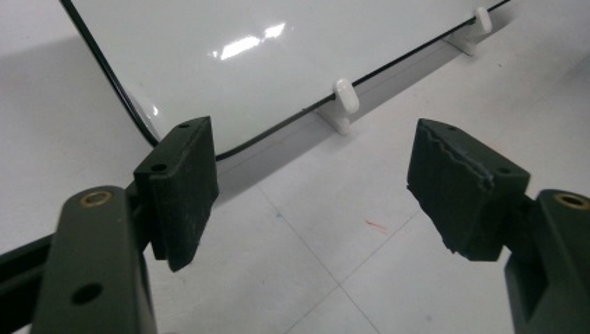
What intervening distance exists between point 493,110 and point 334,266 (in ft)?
0.625

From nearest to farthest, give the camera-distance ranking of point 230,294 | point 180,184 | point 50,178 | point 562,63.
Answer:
point 180,184 → point 230,294 → point 50,178 → point 562,63

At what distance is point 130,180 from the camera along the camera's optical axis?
0.178 metres

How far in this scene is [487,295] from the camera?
6.36 inches

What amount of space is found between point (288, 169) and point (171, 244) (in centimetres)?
12.0

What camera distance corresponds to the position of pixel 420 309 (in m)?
0.154

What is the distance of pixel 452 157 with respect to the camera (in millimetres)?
87

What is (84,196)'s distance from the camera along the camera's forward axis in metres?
0.072

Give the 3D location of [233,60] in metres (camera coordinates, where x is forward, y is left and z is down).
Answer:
(0.158, 0.033, -0.056)

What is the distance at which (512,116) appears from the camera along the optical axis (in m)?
0.243

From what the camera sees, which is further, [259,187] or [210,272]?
[259,187]

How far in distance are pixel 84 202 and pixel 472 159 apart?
0.098 meters

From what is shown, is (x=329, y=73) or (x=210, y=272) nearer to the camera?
(x=210, y=272)

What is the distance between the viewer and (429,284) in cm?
16.2

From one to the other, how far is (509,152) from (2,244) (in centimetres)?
31.8

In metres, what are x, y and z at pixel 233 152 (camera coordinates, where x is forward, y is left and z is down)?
(0.160, 0.033, -0.008)

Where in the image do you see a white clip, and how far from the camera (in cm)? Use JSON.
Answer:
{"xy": [345, 103], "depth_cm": 18.8}

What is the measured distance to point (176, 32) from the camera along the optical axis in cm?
14.4
